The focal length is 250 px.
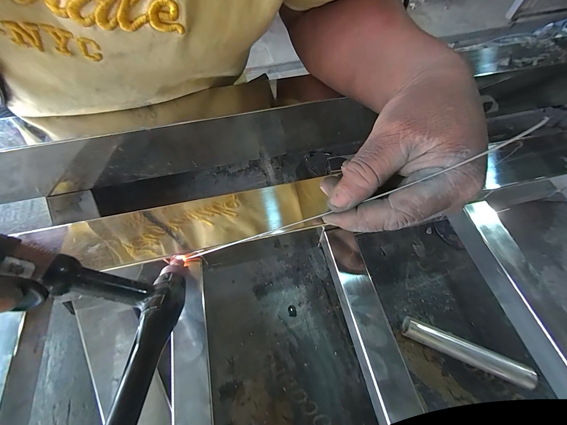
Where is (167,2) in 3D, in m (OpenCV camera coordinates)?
(-0.071, -0.128, 0.154)

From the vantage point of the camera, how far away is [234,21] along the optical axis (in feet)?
0.61

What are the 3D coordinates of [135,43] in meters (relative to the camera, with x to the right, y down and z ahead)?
(-0.103, -0.118, 0.176)

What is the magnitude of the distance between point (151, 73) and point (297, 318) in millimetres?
280

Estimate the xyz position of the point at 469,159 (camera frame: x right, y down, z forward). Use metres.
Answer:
(0.101, -0.029, 0.137)

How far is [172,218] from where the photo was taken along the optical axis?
0.36 m

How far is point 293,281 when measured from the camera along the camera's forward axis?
308mm

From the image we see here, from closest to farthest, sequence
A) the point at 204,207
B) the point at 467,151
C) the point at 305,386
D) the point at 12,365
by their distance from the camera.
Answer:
the point at 467,151 < the point at 12,365 < the point at 305,386 < the point at 204,207

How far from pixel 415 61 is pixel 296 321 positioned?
271mm

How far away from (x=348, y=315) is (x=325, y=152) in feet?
0.88

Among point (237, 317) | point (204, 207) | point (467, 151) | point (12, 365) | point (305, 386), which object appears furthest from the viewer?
point (204, 207)

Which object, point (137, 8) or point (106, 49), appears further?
point (106, 49)

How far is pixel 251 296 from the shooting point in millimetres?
300

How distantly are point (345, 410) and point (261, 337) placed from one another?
107mm

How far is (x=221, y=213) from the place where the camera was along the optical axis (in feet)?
1.18

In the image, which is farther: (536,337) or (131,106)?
(131,106)

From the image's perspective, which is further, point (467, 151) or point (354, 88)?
point (354, 88)

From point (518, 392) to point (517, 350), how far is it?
4.0cm

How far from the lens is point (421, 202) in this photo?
0.14 metres

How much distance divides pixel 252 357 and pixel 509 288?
245 millimetres

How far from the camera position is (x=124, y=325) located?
0.24 meters

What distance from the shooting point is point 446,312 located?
11.46 inches

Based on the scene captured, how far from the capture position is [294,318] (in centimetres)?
28.9
